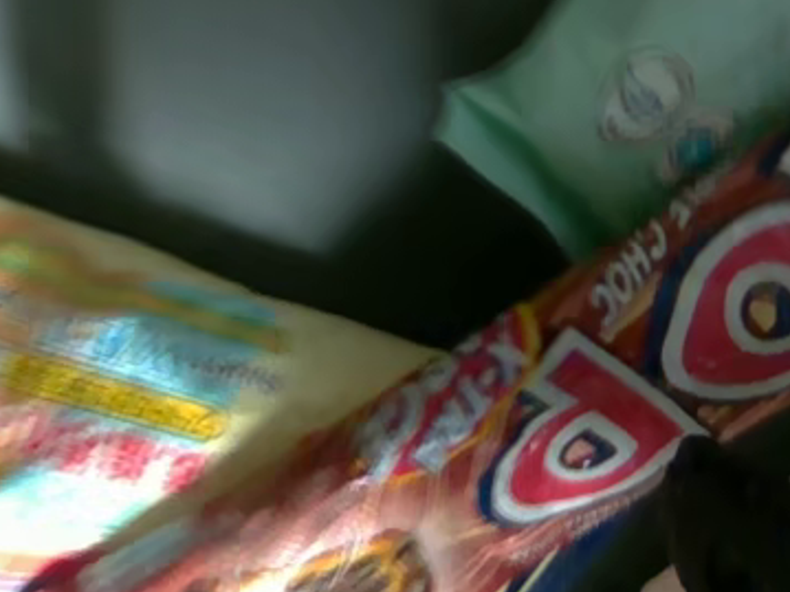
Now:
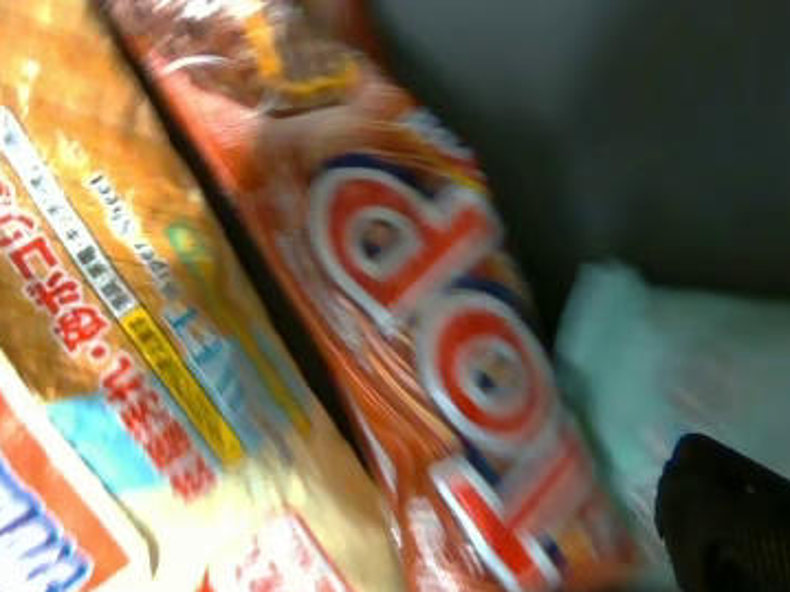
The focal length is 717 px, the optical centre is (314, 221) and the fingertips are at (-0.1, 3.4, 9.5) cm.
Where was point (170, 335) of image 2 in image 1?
[57, 358]
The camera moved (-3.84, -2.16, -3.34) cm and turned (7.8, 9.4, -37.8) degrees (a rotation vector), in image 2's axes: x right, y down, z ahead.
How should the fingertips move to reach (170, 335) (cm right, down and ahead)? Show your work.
In image 1: (57, 358)
Lens distortion: small
With the camera's turn undone = (57, 358) rotated by (-7.8, -9.4, 37.8) degrees = (-151, 222)
Parallax in x = -151 - 170 = -321 px
Pixels from centre = -151 - 314 = -465 px
Depth = (focal length * move right - pixels from centre * move ahead) / parallax = (717 * (-3.84) - (-465) * (-3.34)) / (-321) = (-2753.28 - 1553.1) / (-321) = -4306.38 / (-321) = 13.4 cm
Right of the camera = (x - centre x) * depth / focal length = (170 - 314) * 13.4 / 717 = -2.7 cm
Down from the camera = (y - centre y) * depth / focal length = (335 - 221) * 13.4 / 717 = 2.1 cm
From the fingertips = (right, down, depth) - fingertips = (-2.7, 2.1, 13.4) - (-0.1, 3.4, 9.5) = (-2.6, -1.3, 3.9) cm
Between the fingers? no
